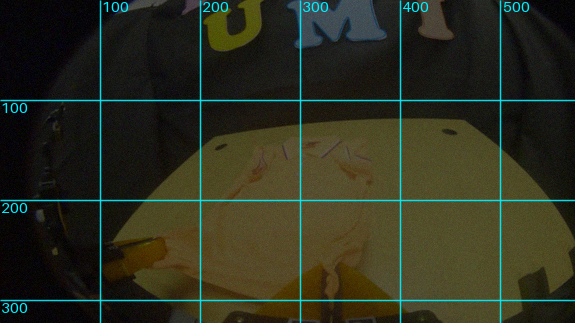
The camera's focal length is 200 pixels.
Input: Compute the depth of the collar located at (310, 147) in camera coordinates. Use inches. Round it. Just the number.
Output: 22
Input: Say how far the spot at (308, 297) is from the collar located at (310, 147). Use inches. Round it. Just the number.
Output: 20
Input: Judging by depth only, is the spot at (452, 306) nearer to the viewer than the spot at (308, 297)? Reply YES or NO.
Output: NO
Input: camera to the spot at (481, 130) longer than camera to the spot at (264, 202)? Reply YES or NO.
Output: YES
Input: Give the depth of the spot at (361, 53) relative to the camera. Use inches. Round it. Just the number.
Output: 23
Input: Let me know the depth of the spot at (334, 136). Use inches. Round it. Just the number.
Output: 23
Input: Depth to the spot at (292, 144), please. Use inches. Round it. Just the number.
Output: 24
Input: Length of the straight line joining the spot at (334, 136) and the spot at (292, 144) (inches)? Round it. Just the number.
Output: 5
